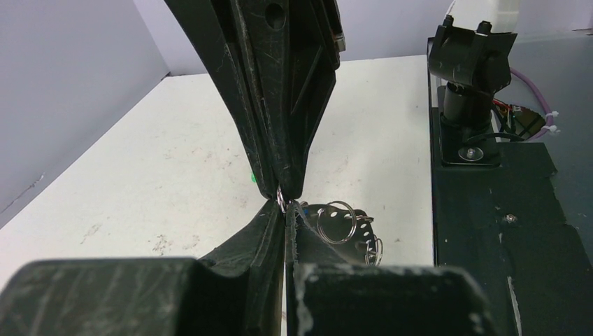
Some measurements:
distance camera pixel (33, 116)
Give it in cm. Roughly is fine.
Answer:
Around 60 cm
Estimate the camera's range to pixel (515, 310). Give it in cm. Roughly is fine.
Answer:
Around 27 cm
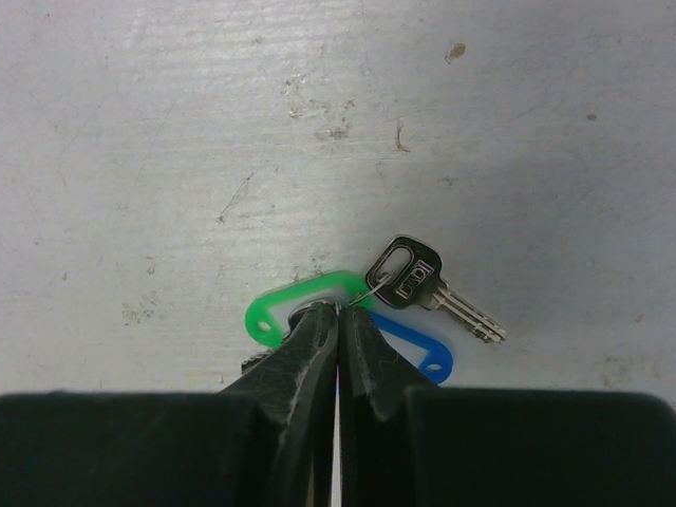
distance camera pixel (356, 185)
Give it in cm. Roughly is fine.
Answer:
Around 15 cm
Estimate the camera's range to pixel (451, 445). Give it in cm. Roughly is fine.
Answer:
Around 3 cm
